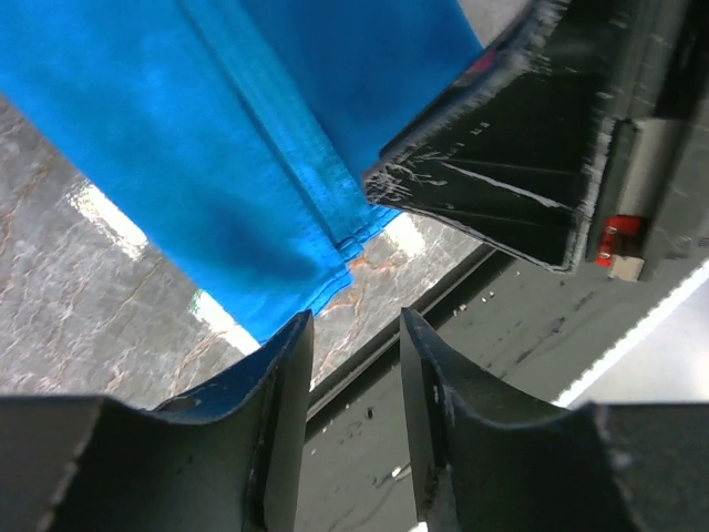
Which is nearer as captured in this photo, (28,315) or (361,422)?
(28,315)

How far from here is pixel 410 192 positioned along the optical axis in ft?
0.513

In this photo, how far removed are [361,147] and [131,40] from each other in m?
0.096

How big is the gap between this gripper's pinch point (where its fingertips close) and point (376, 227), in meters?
0.069

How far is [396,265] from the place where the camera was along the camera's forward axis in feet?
0.745

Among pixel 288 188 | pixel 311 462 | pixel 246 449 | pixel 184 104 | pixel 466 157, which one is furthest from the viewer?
pixel 311 462

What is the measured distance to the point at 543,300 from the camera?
268 mm

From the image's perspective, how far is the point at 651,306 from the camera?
0.993 ft

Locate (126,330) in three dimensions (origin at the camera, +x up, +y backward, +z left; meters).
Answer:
(-0.028, -0.192, 0.104)

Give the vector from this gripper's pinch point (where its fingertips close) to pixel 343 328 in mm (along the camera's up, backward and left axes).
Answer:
(-13, -79, 7)

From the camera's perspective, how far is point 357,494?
26.6 cm

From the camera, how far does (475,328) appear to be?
25.8 centimetres

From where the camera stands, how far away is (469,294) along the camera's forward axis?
9.86 inches

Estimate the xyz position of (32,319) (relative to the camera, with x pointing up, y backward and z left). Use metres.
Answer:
(-0.021, -0.178, 0.136)

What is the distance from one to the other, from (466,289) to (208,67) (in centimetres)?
17.1

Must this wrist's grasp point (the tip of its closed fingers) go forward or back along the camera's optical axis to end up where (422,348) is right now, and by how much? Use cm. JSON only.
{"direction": "back", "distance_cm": 3.8}

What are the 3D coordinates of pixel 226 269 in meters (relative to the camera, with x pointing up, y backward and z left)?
(-0.001, -0.181, 0.056)

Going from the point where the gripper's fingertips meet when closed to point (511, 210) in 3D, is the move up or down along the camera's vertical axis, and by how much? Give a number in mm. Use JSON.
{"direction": "up", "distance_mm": 37}

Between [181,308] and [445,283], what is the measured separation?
138 mm

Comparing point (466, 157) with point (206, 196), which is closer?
point (466, 157)

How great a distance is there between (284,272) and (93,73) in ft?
0.328

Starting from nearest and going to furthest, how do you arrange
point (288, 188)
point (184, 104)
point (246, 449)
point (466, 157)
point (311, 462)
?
point (246, 449) < point (466, 157) < point (184, 104) < point (288, 188) < point (311, 462)

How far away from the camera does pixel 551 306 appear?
0.889 feet

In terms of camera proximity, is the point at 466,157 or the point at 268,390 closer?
the point at 268,390

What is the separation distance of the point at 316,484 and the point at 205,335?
0.118 meters

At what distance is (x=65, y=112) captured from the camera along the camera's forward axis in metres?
0.145

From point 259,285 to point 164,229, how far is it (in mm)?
44
